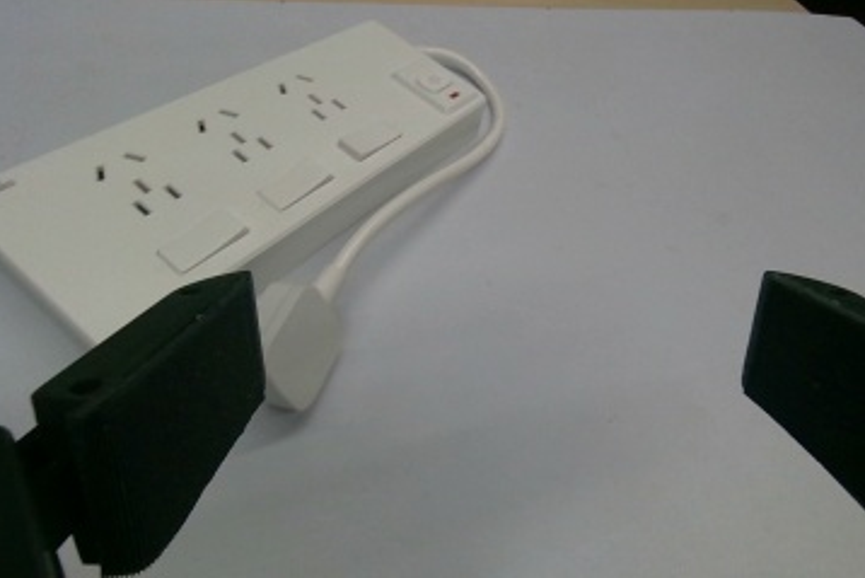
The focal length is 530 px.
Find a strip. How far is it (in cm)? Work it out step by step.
Location: (221, 168)
Endpoints: (19, 276), (475, 87)
Size in the image = sqrt((475 - 19)^2 + (276 - 87)^2) = 494 px
Actual size: about 20.9 cm
Distance = focal length * actual size / size in the image = 530 * 20.9 / 494 = 22.4 cm
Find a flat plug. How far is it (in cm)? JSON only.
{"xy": [308, 344], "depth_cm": 17.8}
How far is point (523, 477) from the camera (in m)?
0.194
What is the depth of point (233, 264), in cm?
18.7
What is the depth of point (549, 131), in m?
0.314
